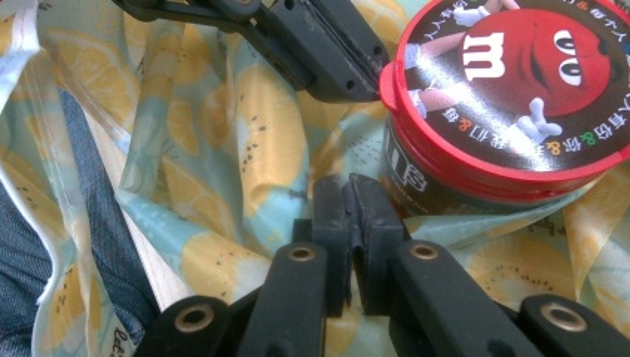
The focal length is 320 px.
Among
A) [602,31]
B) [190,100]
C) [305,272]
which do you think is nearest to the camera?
[305,272]

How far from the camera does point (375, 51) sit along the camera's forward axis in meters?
0.103

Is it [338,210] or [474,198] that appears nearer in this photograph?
[338,210]

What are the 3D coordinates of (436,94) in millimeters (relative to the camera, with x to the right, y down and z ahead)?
(33, -23, 87)

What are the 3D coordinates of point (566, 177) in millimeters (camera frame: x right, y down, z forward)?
(60, 0, 76)

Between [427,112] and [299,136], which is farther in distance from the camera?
[299,136]

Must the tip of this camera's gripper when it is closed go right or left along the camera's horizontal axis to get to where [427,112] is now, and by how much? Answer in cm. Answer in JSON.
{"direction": "right", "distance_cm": 2.1}

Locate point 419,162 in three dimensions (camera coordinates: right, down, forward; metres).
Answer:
(0.031, -0.005, 0.097)

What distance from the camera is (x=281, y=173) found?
3.99 inches

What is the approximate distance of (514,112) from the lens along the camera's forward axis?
0.082 m

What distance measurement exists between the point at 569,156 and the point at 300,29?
76 mm

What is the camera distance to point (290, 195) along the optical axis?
10.0cm

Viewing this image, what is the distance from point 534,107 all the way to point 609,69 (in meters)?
0.021

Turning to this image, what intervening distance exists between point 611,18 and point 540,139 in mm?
38

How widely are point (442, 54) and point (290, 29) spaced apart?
4.3cm

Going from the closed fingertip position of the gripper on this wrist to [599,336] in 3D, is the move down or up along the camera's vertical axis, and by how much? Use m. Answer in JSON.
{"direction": "down", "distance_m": 0.018}

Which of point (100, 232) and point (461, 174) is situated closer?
point (461, 174)

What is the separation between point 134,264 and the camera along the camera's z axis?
0.229 meters

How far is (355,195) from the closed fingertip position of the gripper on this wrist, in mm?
29

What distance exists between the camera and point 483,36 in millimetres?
88

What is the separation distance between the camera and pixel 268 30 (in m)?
0.095

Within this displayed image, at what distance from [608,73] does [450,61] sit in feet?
0.123

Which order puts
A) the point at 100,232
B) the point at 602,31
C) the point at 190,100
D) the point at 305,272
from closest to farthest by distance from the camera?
the point at 305,272 < the point at 602,31 < the point at 190,100 < the point at 100,232

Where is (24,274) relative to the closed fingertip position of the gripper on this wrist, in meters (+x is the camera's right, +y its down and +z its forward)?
(-0.196, 0.056, 0.095)

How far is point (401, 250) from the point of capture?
0.214 feet

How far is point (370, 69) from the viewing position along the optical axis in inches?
4.02
